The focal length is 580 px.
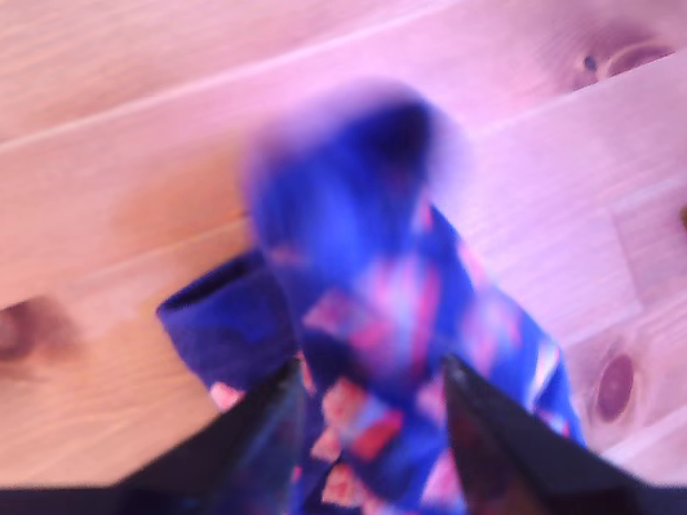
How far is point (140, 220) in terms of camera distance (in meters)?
0.193

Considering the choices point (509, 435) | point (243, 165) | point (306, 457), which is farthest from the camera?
point (243, 165)

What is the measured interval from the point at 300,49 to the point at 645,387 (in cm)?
19.2

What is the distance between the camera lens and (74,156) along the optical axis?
0.187 m

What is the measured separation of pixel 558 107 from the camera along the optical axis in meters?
0.226

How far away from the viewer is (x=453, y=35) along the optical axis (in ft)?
0.704

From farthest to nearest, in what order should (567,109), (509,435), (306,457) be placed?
(567,109)
(306,457)
(509,435)

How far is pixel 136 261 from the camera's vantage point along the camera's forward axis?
19.3 cm

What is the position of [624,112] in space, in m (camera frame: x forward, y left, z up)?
(0.233, -0.113, 0.058)

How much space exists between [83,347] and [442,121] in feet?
0.480

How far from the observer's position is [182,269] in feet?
0.644

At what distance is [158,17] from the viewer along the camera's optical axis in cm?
19.1

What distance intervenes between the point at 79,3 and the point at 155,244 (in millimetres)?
79

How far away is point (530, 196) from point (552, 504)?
0.167 meters

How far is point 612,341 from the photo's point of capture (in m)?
0.236

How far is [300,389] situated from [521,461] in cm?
5.0

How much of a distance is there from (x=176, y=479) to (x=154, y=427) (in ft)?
0.407

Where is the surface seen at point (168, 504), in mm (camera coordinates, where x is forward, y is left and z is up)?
(67, 20, -28)

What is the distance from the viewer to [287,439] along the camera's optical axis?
113 millimetres

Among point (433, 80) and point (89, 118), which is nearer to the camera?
point (89, 118)

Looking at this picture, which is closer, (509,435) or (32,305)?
(509,435)

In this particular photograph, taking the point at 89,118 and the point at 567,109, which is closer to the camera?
the point at 89,118

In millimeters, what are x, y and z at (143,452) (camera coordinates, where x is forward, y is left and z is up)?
(196, 66, -64)
